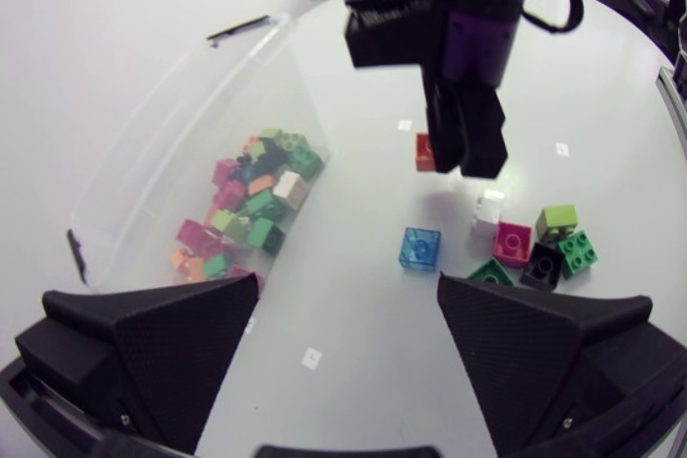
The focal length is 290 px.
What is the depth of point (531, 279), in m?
0.19
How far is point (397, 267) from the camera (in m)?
0.26
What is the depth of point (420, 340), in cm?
21.9
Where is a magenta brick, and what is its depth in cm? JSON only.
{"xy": [227, 199], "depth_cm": 22.0}
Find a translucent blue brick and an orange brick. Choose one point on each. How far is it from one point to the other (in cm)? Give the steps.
Translucent blue brick: at (423, 241), depth ≈ 24.1 cm
Orange brick: at (263, 183), depth ≈ 25.9 cm
Offset in the image plane ≈ 15.1 cm
Depth offset = 25.9 - 24.1 = 1.8 cm
Total distance = √(offset in the image plane² + depth offset²) = √(15.1² + 1.8²) = 15.2 cm
